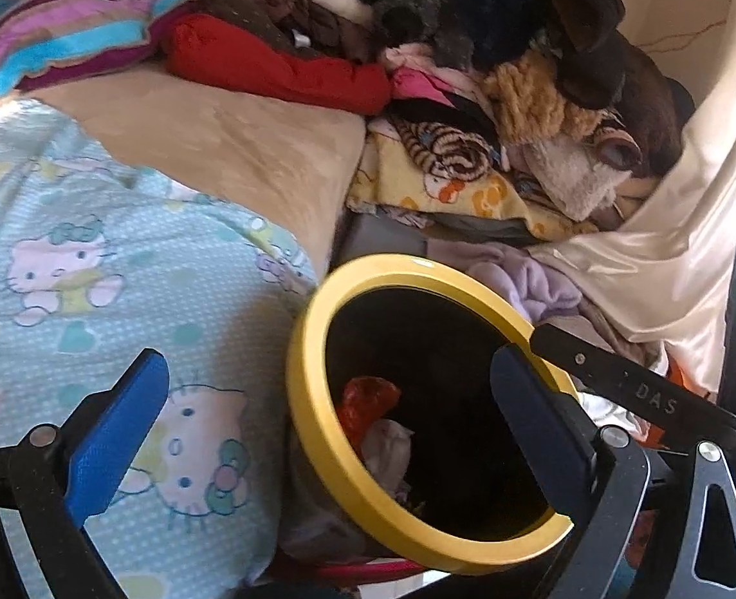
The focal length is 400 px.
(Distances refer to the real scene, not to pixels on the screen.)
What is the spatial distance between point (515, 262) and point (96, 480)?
2.419 ft

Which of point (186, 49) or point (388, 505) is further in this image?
point (186, 49)

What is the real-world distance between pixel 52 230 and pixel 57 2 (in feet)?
1.962

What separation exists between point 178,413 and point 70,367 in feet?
0.254

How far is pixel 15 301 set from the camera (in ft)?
0.671

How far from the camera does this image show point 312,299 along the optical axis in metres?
0.260

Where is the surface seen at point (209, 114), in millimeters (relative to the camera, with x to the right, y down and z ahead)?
(-258, -300, 561)

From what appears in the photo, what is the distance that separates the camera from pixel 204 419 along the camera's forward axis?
0.224m

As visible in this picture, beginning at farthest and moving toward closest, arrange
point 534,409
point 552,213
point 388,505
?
1. point 552,213
2. point 388,505
3. point 534,409

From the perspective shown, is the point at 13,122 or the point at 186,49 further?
the point at 186,49

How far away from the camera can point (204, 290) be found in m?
0.287

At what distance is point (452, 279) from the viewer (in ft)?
1.239

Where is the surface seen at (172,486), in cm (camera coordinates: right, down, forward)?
(-10.4, 10.9, 18.5)

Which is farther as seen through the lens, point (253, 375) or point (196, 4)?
point (196, 4)

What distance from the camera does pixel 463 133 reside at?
0.805 metres

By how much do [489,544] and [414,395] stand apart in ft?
0.820

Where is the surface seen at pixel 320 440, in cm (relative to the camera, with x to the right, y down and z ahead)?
(-2.3, 7.4, 19.6)

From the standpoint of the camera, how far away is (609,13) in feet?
1.759

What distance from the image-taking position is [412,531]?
6.99 inches

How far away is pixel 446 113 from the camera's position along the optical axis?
0.814 metres

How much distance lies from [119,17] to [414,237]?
82.0cm

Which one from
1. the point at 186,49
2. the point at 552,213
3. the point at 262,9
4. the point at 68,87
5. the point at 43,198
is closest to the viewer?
the point at 43,198

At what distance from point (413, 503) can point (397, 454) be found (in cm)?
6.6
